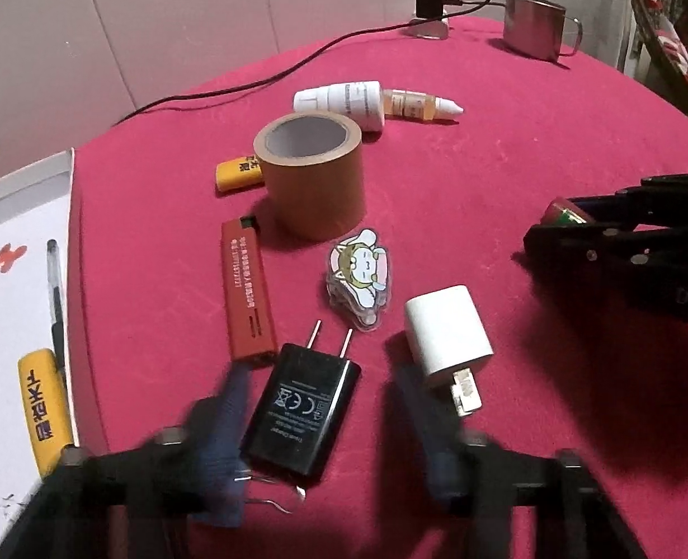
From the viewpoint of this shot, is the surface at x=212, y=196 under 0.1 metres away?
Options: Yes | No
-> No
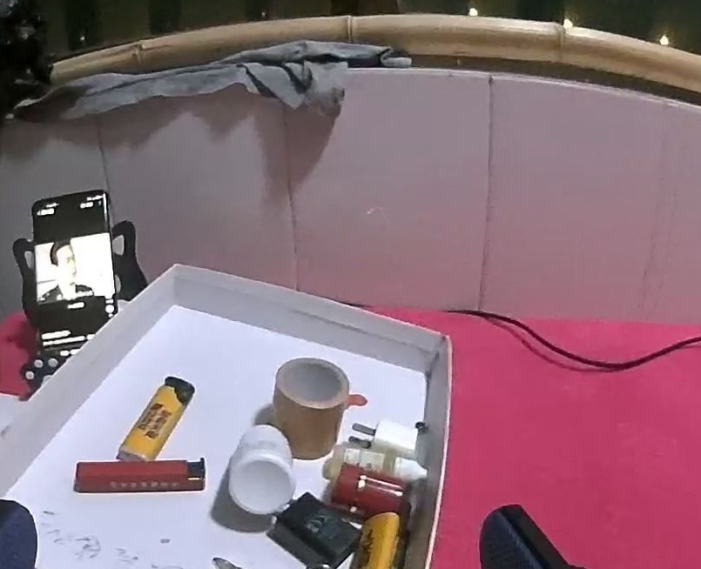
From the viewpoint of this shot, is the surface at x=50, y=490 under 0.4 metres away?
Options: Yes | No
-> Yes
